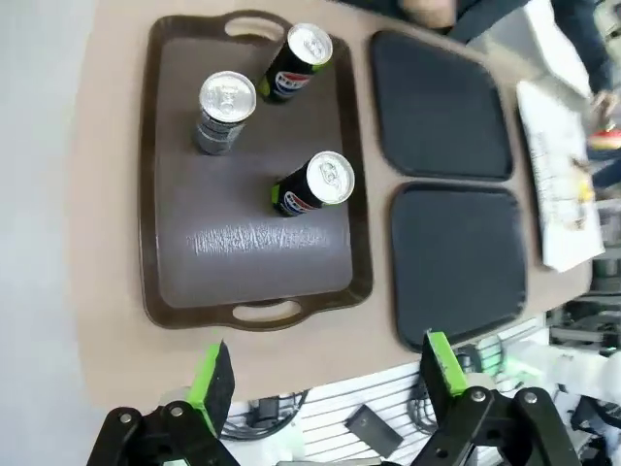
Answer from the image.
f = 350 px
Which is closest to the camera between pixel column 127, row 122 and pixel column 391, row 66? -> pixel column 127, row 122
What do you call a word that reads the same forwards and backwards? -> A word that reads the same forwards and backwards is called a palindrome.
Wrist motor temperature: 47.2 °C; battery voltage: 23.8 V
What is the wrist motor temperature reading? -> The wrist motor temperature reads 47.2 °C.
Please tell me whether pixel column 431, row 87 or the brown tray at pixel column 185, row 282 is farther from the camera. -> pixel column 431, row 87
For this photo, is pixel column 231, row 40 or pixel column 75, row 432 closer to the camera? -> pixel column 75, row 432
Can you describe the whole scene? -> A robot's two gripper fingers reach in over a tan table holding a large tray with handles and two smaller dark trays. Drink cans stand on the large tray. Cables and other equipment can be seen past the table's edge, and part of a person is visible at the top right.
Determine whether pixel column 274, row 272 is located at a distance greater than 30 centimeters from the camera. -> yep
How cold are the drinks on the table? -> Can't tell from a photo.
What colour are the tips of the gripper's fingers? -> The tips of the gripper's fingers are bright green.
